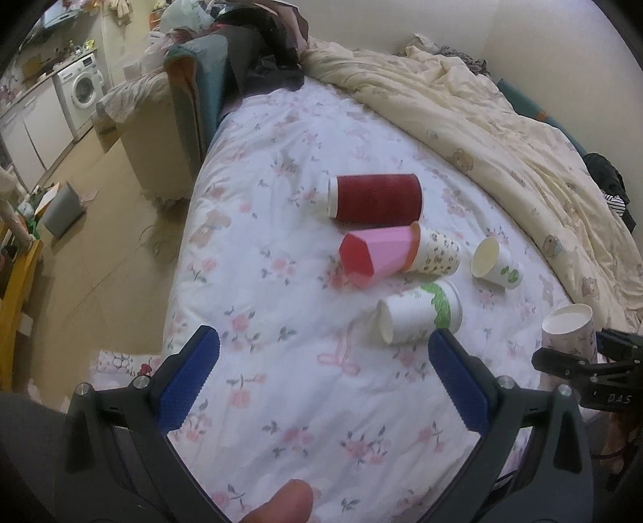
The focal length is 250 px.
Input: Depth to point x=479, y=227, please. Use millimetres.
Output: Approximately 414 millimetres.
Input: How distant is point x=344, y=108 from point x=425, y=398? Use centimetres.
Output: About 68.0 centimetres, straight-line.
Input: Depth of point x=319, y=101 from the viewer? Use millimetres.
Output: Close to 590 millimetres.
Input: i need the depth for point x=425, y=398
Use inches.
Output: It's roughly 9.3 inches from the lens.
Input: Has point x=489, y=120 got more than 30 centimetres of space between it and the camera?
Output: yes
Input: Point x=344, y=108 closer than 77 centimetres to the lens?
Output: yes
